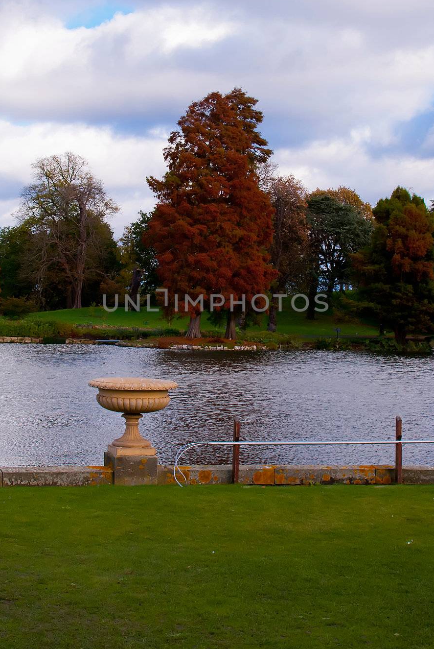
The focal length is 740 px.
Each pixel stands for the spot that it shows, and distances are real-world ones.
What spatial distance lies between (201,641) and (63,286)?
2704 inches

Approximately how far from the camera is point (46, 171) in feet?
237

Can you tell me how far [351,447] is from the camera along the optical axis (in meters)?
13.8

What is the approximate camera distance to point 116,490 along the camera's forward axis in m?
8.23

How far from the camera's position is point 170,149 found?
45.9 meters

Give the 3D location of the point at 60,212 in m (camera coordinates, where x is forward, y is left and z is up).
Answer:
(70.12, 14.92, 10.67)

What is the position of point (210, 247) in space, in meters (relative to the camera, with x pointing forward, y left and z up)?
(43.34, 0.40, 4.53)

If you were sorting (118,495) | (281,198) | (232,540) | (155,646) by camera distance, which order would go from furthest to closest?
1. (281,198)
2. (118,495)
3. (232,540)
4. (155,646)

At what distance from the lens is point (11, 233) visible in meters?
77.1

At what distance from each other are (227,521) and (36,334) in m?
40.2

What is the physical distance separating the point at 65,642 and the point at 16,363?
2661 cm

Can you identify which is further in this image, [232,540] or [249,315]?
[249,315]

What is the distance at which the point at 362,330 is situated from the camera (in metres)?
58.0

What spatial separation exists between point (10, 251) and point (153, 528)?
71.0 meters

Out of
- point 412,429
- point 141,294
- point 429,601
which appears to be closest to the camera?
point 429,601

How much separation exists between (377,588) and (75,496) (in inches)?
146

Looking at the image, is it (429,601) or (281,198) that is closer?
(429,601)

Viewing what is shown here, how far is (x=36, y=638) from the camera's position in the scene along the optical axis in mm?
4232

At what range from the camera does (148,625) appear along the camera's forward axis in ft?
14.8

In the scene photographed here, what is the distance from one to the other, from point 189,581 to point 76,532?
1.56 metres

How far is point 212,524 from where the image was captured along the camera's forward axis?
690 cm

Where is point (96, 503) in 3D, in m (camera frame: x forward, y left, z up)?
(7.57, 1.23, -1.82)

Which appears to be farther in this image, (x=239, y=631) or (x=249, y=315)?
(x=249, y=315)
